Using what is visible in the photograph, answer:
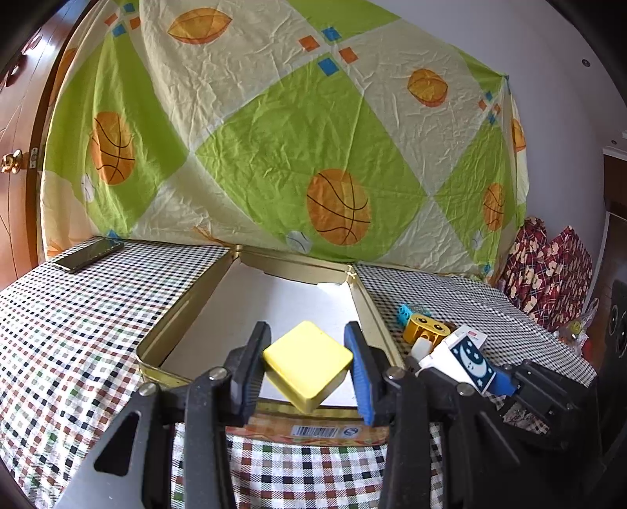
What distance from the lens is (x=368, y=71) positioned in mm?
383

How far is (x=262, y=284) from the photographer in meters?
0.352

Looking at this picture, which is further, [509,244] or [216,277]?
[509,244]

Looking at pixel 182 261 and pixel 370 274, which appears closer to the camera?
pixel 182 261

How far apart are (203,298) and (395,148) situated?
485mm

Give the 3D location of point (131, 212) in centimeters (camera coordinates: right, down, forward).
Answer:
(-35.8, -11.3, 38.7)

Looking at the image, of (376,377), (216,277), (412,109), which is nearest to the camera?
(376,377)

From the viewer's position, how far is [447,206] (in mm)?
544

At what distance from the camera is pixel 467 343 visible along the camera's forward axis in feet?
0.389

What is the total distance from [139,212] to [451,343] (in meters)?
0.533

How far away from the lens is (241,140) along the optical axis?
1.286ft

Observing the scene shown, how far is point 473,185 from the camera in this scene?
1.770 feet

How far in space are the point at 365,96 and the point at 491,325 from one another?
549 mm

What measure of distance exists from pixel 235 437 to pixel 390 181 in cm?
53.0

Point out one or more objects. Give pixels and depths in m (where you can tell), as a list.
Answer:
- yellow square block [308,362]: 0.091 m
- phone [88,255]
- moon brick [470,360]: 0.108 m
- yellow face brick [425,327]: 0.272 m
- blue brick [406,311]: 0.322 m
- open gold tin [184,305]: 0.205 m

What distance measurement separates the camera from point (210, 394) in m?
0.065

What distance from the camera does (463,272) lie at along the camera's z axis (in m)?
0.633

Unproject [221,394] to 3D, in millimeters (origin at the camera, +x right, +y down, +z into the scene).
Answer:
(-29, 43, 69)
